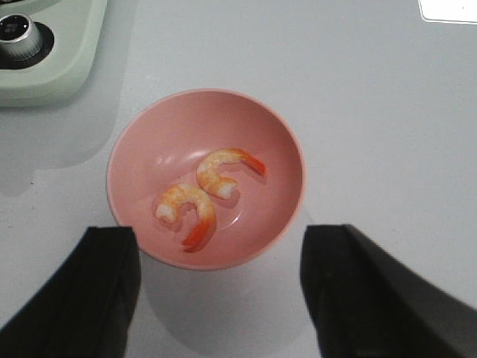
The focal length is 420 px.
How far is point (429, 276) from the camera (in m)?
0.305
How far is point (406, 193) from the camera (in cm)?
33.8
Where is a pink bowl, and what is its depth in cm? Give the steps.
Location: (159, 152)
Endpoints: (145, 110), (268, 247)
Size in the image = sqrt((268 - 145)^2 + (247 - 110)^2) = 184 px
Real size: about 13.3 cm
Depth = focal length * real size / size in the image = 420 * 13.3 / 184 = 30.4 cm
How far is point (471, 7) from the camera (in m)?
0.437
